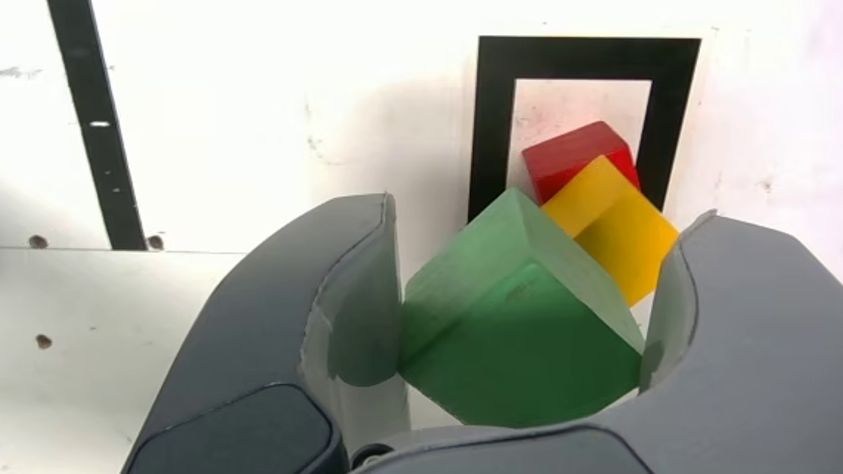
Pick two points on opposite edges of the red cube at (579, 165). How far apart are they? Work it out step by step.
Physical size ≈ 4.0 cm
Opposite edges: (532, 180), (629, 150)
Apparent size = √((629 − 532)² + (180 − 150)²) = 102 px
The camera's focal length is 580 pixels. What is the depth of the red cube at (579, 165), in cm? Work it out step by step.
Depth = focal length × physical size ÷ apparent size = 580 × 4.0 ÷ 102 = 22.7 cm
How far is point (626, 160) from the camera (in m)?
0.236
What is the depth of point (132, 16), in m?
0.253
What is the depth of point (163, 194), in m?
0.292
